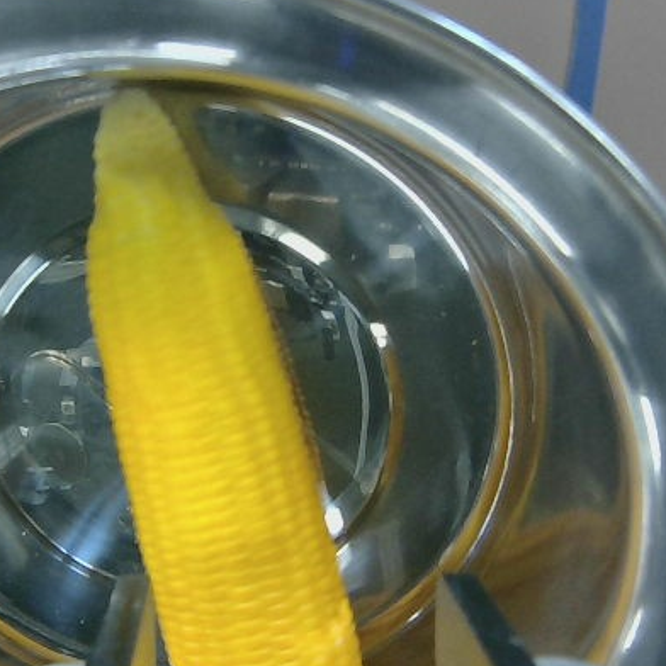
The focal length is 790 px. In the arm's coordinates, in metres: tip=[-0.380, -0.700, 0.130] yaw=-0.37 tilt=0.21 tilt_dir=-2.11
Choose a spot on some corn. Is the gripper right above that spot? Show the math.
Corn: pixel (209, 420)
Going straight down, the gripper lands at: (285, 521)
Offset right in the image ≈ -0.018 m
Offset up in the image ≈ 0.028 m
Image right, in the arm's axes = (cos(yaw), sin(yaw)) = (cos(-0.37), sin(-0.37)) = (0.932, -0.362)
Image up, in the arm's axes = (-sin(yaw), cos(yaw)) = (0.362, 0.932)
Move = offset right * image right + offset up * image up = -0.018 * (0.932, -0.362) + 0.028 * (0.362, 0.932) = (-0.007, 0.033) m
Target = tip + move = (-0.380, -0.700) + (-0.007, 0.033) = (-0.387, -0.667) m
Length of the move = sqrt((-0.007)^2 + 0.033^2) = 0.034 m
Lined up (within 0.02 m)? 0.034 >= 0.02, so no
